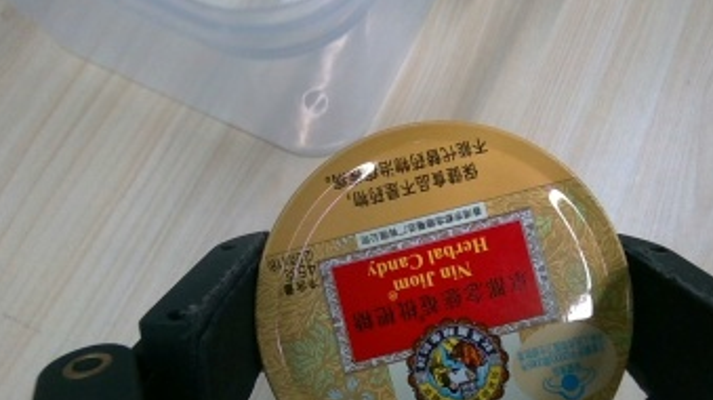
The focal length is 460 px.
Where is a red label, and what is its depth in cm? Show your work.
Pixel: (461, 276)
Edges: (344, 315), (532, 268)
Apparent size = √((532 − 344)² + (315 − 268)²) = 194 px
Actual size ≈ 3.4 cm
Distance from the camera = focal length × actual size / apparent size = 460 × 3.4 / 194 = 8.1 cm
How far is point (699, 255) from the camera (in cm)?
21.0
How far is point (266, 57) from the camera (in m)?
0.226
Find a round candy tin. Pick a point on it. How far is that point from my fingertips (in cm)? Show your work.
Where the fingertips would meet: pixel (434, 262), depth ≈ 11.4 cm
Round candy tin: pixel (442, 310), depth ≈ 8.0 cm
Forward = object depth − fingertip depth = 8.0 − 11.4 = -3.4 cm
Right of the fingertips ≈ -0.1 cm
Down from the fingertips ≈ 0.6 cm
Total distance = √(forward² + right² + down²) = √((-3.4)² + (-0.1)² + 0.6²) = 3.5 cm
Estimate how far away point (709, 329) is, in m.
0.070
